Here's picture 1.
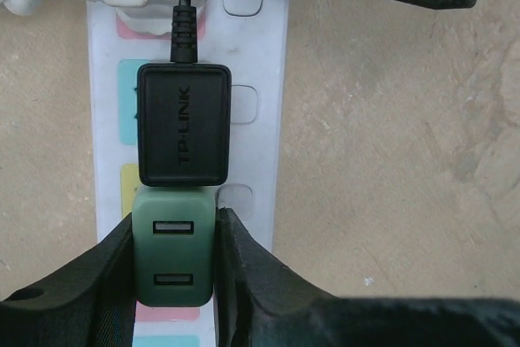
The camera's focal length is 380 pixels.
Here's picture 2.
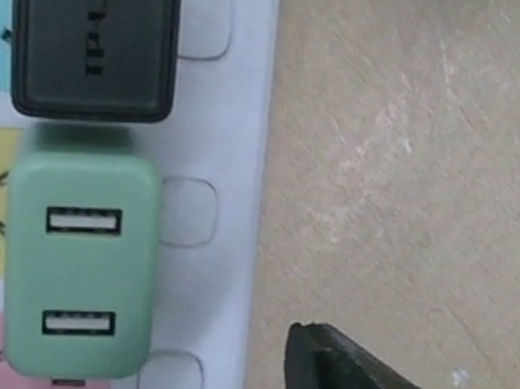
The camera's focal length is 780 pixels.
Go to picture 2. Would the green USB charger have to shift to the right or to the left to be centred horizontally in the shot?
right

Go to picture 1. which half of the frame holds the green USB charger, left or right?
left

